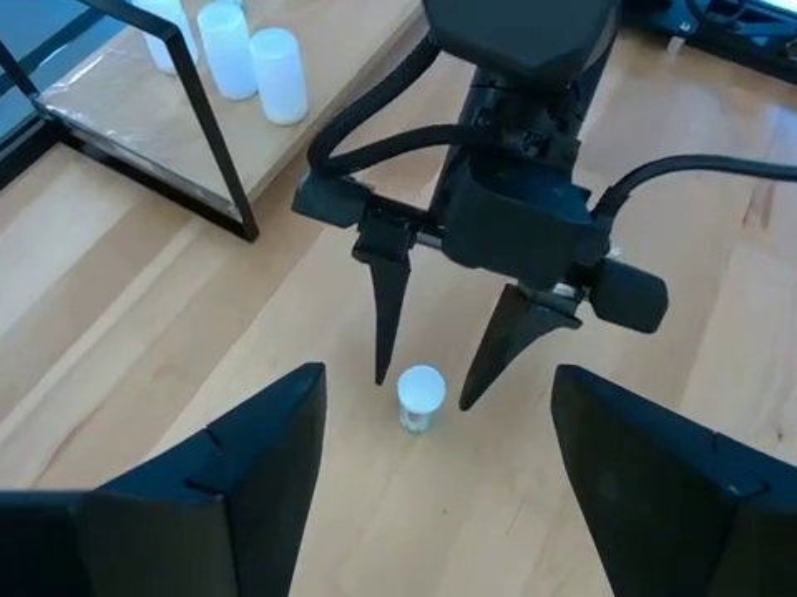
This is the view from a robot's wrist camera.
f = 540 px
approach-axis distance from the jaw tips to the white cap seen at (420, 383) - 169 millimeters.
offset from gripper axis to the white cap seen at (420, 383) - Right by 6 millimeters; down by 89 millimeters.
